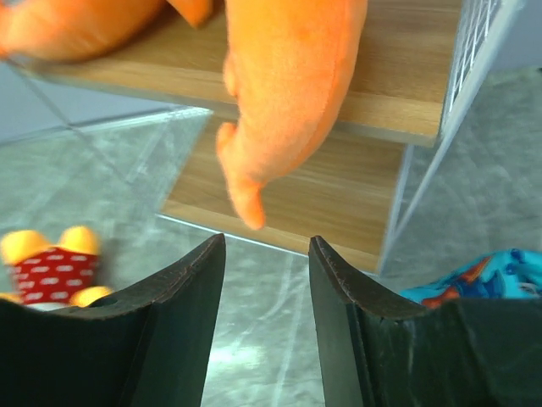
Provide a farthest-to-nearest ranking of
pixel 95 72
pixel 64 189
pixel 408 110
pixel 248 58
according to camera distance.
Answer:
pixel 64 189
pixel 95 72
pixel 408 110
pixel 248 58

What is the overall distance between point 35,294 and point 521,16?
670 millimetres

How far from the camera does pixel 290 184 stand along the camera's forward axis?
1.441 ft

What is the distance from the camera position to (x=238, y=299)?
1.281 ft

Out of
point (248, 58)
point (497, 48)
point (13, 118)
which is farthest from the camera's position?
point (13, 118)

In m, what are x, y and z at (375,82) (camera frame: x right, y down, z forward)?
(0.054, -0.065, 0.181)

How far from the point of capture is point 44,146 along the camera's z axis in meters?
0.554

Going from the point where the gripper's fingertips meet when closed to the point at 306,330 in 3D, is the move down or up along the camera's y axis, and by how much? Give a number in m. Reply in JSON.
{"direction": "down", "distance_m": 0.122}

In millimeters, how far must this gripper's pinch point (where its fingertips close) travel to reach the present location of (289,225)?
264

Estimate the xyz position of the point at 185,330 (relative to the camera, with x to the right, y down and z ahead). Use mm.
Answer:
(-24, 34, 88)

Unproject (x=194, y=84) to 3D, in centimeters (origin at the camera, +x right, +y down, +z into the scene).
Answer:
(-5.1, -7.2, 20.4)

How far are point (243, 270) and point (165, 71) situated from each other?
0.257m

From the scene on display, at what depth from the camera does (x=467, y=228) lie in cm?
39.2

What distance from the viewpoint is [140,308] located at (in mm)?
67

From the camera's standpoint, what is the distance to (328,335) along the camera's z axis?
0.091 m

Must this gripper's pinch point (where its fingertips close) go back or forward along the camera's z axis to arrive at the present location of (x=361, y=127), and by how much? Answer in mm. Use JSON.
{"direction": "forward", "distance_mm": 23}

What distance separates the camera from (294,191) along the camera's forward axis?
433 millimetres

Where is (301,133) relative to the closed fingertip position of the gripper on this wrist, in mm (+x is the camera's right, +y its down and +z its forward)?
(16, -50, 3)

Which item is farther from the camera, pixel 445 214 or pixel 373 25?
pixel 445 214

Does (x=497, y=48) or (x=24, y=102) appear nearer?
(x=497, y=48)

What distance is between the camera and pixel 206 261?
110 mm

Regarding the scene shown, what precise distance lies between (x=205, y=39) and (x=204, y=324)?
0.625 ft

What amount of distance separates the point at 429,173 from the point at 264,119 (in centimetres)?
10.3

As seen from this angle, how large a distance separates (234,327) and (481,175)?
35.8 centimetres

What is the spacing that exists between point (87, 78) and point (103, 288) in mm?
253

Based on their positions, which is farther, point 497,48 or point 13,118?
point 13,118

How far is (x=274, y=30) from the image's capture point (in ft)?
0.436
